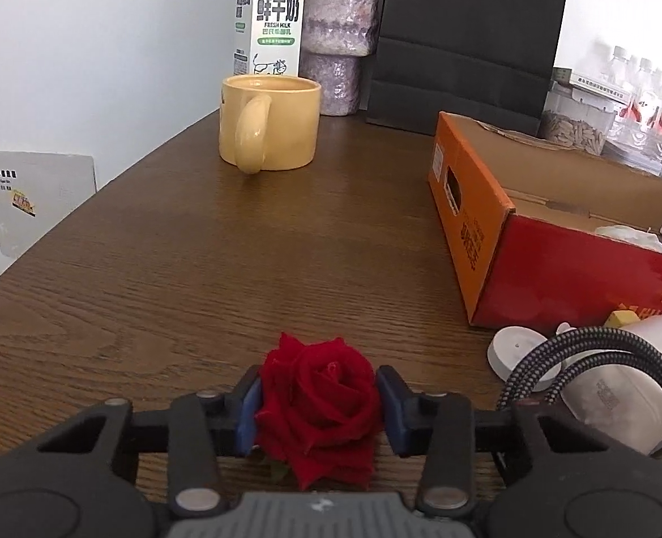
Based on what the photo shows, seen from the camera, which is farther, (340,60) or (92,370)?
(340,60)

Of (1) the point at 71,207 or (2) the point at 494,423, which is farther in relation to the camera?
(1) the point at 71,207

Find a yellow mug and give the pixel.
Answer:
(269,130)

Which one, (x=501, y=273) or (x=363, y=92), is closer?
(x=501, y=273)

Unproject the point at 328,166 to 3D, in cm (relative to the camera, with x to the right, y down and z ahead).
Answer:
(-0.3, -10.1, 40.7)

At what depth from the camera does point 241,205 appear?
1.042ft

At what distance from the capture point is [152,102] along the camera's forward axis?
708 millimetres

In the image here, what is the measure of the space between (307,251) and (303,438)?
0.160 meters

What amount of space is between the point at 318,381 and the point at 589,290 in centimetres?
16.0

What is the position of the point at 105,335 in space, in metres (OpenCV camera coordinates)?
(-0.112, 0.033, 0.188)

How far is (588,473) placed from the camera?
0.059m

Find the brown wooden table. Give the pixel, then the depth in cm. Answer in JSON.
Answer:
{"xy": [166, 255], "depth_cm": 25.2}

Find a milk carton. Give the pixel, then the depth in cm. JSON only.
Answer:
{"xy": [270, 13], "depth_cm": 46.3}

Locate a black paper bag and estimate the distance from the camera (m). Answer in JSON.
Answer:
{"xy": [469, 35], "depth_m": 0.499}

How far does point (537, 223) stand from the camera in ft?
0.599

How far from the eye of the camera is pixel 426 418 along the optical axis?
102mm

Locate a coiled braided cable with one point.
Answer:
(602, 375)

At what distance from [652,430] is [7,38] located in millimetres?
1157

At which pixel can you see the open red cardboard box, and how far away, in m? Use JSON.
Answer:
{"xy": [569, 268], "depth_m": 0.193}

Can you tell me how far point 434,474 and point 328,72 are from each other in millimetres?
584

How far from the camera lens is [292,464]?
0.129m

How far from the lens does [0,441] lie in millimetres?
126

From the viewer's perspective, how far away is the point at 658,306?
19.9 cm
